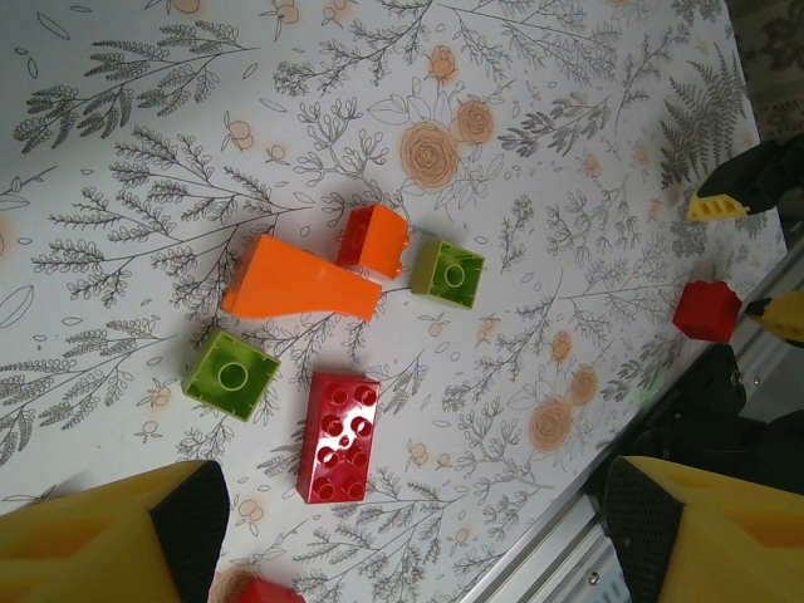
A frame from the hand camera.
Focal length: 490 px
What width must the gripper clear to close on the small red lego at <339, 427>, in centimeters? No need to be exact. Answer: About 3 centimeters.
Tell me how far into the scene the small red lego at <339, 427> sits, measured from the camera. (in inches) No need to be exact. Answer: I'd estimate 10 inches.
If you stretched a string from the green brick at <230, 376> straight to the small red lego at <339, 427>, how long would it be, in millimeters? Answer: Looks like 60 millimeters.
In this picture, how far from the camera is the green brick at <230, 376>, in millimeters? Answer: Maybe 223 millimeters.
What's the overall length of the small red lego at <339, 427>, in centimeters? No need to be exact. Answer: 6 centimeters or so.
